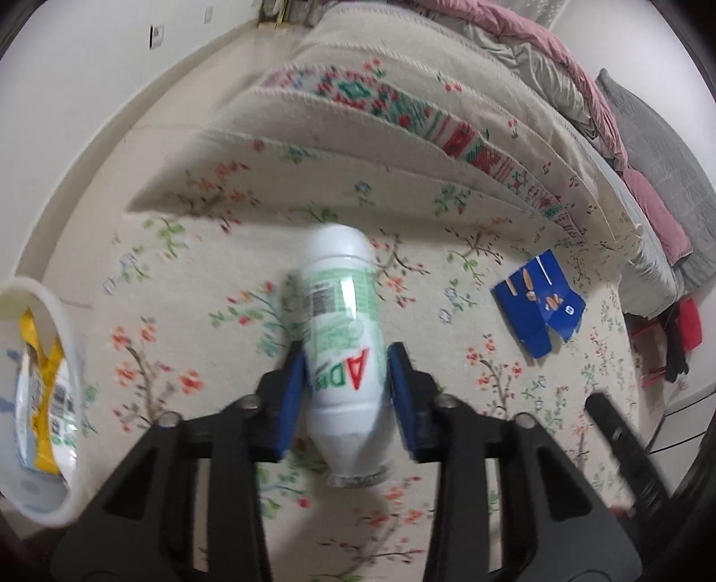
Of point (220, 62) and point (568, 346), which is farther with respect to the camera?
point (220, 62)

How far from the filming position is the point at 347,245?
0.125 m

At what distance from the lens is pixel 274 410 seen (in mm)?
74

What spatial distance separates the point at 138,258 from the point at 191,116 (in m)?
0.843

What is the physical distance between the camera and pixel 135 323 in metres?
0.109

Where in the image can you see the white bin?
(67, 340)

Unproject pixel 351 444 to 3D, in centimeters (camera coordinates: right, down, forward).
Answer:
(0.2, 5.8, 8.6)

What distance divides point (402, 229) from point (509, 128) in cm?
10.5

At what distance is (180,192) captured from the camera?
0.452ft

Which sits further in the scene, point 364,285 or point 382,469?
point 364,285

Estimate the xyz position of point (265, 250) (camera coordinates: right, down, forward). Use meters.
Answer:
(-0.046, -0.018, 0.150)

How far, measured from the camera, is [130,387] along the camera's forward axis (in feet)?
0.312

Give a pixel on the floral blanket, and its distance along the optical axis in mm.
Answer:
(201, 250), 138 mm

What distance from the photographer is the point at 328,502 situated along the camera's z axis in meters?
0.099

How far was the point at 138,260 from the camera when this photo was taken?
4.84 inches

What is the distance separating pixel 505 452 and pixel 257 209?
167 mm

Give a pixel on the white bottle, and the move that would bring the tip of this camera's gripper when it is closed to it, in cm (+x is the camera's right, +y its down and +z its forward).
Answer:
[342, 323], offset (-0.1, -1.9, -2.4)

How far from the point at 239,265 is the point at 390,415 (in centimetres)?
10.6

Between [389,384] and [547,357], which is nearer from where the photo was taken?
[389,384]

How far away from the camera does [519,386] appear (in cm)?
15.6
